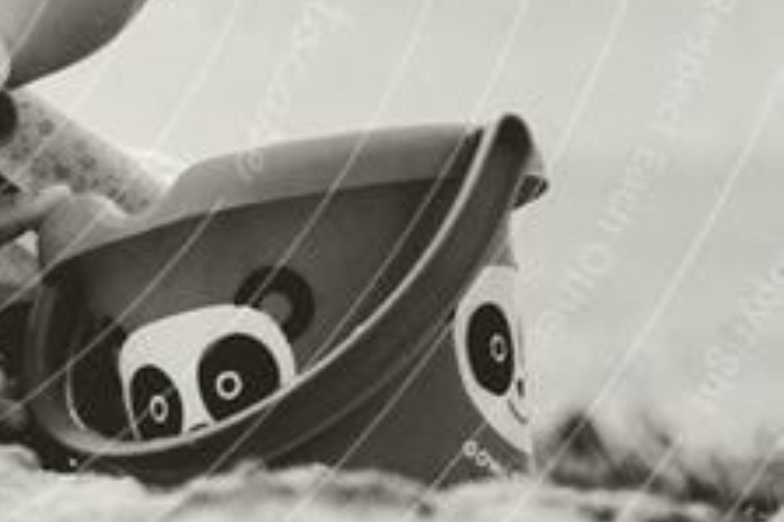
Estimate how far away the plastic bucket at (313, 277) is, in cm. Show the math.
Endpoints: (26, 323), (519, 323)
Physical size: about 14.8 cm
Size in the image = 519 - 26 = 493 px
Focal length: about 15140 px
Depth = focal length * physical size / size in the image = 15140 * 14.8 / 493 = 454.5 cm
